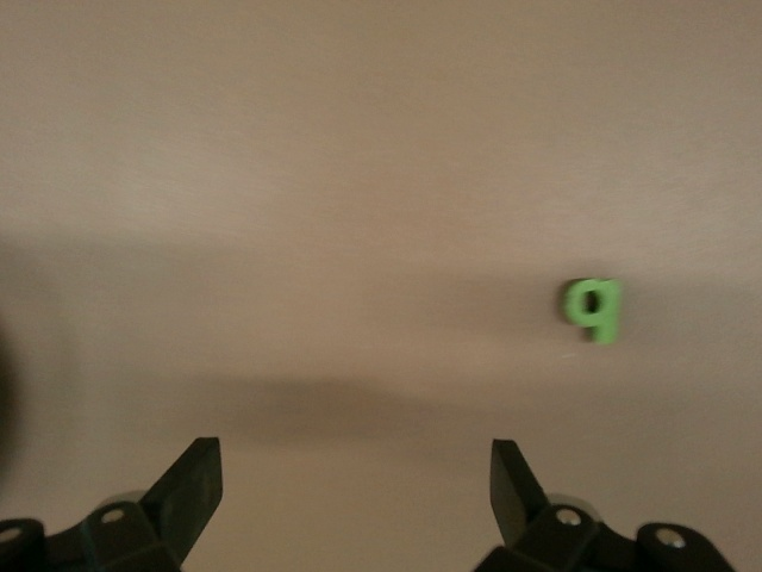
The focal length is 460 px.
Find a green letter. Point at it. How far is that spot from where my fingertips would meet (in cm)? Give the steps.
Where the fingertips would meet: at (355, 465), depth ≈ 16.4 cm
Green letter: at (592, 310), depth ≈ 23.3 cm
Forward = object depth - fingertip depth = 23.3 - 16.4 = 6.9 cm
Right of the fingertips ≈ 11.5 cm
Down from the fingertips ≈ -5.2 cm
Straight-line distance = sqrt(forward^2 + right^2 + down^2) = sqrt(6.9^2 + 11.5^2 + (-5.2)^2) = 14.4 cm
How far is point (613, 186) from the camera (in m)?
0.228
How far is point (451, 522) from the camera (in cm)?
24.8
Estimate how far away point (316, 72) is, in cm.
22.2
